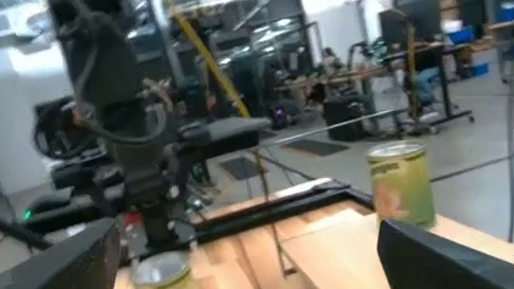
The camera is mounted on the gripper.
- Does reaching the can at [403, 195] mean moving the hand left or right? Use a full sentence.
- Aligning the TCP with the can at [403, 195] requires a shift to the right.
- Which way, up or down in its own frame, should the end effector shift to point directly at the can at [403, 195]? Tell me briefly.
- It's down in the gripper's frame.
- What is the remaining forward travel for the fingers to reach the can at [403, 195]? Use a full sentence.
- The approach-axis offset between the TCP and the can at [403, 195] is 32.3cm.
